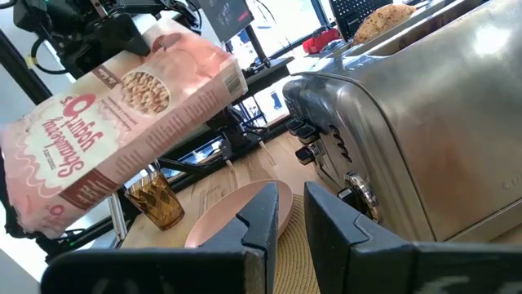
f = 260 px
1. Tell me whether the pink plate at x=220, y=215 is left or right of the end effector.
Left
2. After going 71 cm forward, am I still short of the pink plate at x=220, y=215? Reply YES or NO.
NO
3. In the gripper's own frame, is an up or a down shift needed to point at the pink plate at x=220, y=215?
Down
